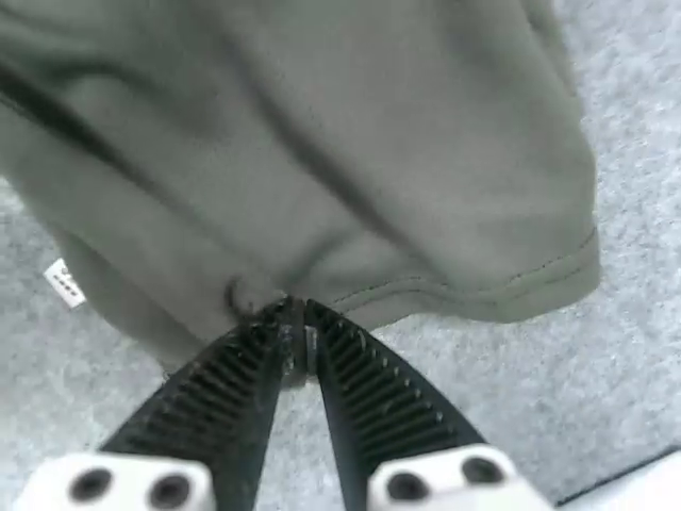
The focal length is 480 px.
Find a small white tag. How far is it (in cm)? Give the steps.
Pixel: (57, 274)
Edges: (52, 264), (76, 306)
Size in pixels = √((76 - 52)² + (306 - 264)²) = 48 px
Real size ≈ 1.7 cm
Depth = focal length × real size / size in pixels = 480 × 1.7 / 48 = 17.0 cm
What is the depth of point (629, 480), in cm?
21.0
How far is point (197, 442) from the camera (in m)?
0.084
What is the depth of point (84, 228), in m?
0.151
